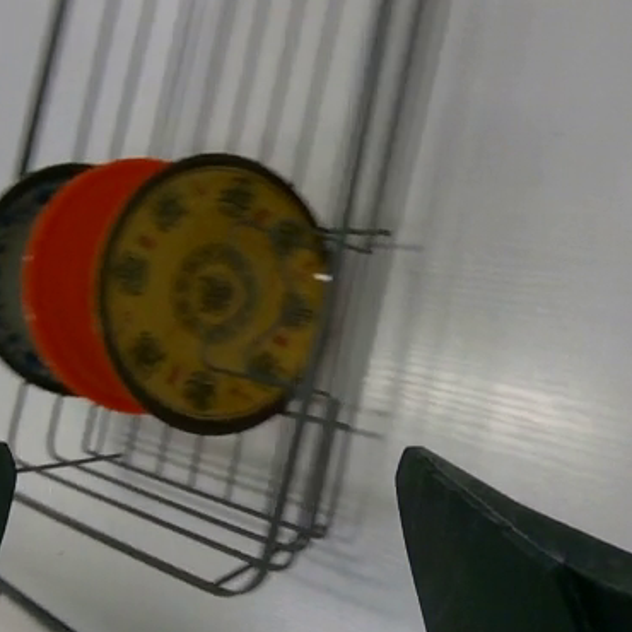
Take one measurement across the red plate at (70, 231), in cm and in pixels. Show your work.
Actual size ≈ 12.5 cm
Edges: (77, 394), (99, 166)
Size in the image = √((99 - 77)² + (394 - 166)²) = 229 px
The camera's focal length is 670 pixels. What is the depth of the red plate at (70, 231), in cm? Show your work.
Depth = focal length · actual size / size in the image = 670 · 12.5 / 229 = 36.6 cm
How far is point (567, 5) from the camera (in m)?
0.35
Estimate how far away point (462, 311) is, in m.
0.36
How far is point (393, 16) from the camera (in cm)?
41.3
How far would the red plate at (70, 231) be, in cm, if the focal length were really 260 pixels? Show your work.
Depth = focal length · actual size / size in the image = 260 · 12.5 / 229 = 14.2 cm
